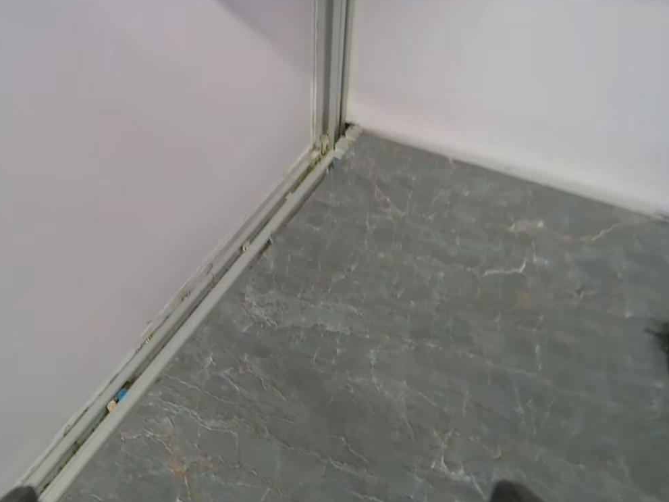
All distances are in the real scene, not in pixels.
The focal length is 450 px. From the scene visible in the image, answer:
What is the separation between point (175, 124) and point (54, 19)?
13.2 cm

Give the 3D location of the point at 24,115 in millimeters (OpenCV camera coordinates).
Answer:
(-187, -77, 248)

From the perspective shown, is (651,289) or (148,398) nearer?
(148,398)

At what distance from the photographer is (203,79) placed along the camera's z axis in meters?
0.386

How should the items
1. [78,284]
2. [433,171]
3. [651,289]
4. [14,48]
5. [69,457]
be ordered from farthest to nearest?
[433,171] → [651,289] → [78,284] → [69,457] → [14,48]

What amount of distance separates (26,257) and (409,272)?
0.312 metres

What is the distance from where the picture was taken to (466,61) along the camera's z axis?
0.517m

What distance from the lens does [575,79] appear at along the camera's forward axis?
19.07 inches

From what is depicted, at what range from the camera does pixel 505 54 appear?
0.497m

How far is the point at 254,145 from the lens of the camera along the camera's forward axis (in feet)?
1.607

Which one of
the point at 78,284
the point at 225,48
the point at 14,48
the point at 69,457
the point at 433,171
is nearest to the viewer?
the point at 14,48

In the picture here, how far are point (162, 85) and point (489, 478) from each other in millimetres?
353

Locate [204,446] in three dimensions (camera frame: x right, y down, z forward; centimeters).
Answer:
(-9.3, 12.9, 31.0)

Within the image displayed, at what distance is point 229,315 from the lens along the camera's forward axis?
0.383 m

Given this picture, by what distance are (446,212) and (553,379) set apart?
0.583 ft

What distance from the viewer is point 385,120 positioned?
1.969ft

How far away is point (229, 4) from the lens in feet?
1.277

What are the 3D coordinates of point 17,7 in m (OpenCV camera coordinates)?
(-0.176, -0.127, 0.226)

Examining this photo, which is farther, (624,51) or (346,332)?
(624,51)

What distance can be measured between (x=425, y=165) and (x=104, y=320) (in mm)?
369

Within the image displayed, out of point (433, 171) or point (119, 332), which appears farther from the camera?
point (433, 171)

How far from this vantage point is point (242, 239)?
44.9 cm

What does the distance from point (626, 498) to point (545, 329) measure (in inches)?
4.68
